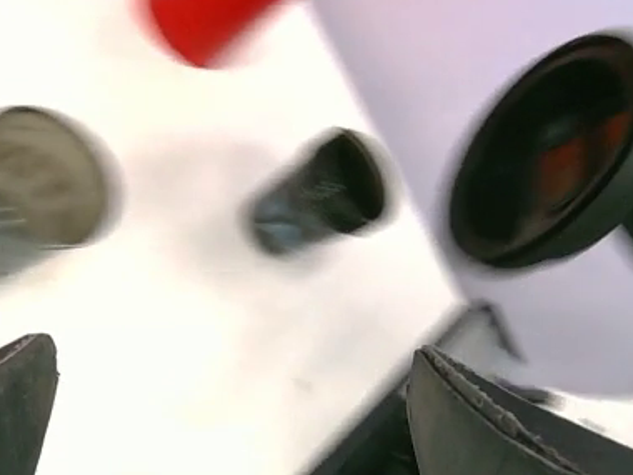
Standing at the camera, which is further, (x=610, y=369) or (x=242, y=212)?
(x=610, y=369)

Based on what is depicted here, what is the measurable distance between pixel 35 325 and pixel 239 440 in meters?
0.186

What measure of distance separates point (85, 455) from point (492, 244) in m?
0.310

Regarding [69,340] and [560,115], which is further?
[69,340]

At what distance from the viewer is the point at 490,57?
0.806 meters

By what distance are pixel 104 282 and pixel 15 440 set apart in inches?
14.49

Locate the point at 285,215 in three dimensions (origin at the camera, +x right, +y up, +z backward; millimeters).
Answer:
(-27, 18, -565)

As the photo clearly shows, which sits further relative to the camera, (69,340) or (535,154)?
(69,340)

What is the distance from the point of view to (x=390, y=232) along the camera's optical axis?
2.590ft

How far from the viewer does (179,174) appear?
570mm

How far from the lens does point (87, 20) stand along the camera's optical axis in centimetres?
55.6

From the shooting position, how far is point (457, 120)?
84.9cm

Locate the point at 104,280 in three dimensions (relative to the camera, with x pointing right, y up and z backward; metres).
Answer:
(-0.158, -0.032, -0.473)

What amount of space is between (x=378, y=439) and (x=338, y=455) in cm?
5.7

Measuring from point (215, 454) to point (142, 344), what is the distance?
0.102 m

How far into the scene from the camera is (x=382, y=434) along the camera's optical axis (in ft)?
2.074

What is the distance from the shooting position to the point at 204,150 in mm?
604

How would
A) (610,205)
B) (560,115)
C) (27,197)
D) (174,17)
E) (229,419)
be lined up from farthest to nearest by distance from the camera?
(174,17)
(229,419)
(27,197)
(560,115)
(610,205)

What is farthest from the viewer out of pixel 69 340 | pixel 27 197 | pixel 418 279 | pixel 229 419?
pixel 418 279

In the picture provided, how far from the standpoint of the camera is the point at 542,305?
2.860 feet

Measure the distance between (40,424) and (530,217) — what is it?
0.167 m

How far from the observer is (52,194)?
0.373 m

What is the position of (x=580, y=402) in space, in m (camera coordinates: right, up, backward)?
(0.211, -0.133, -0.539)
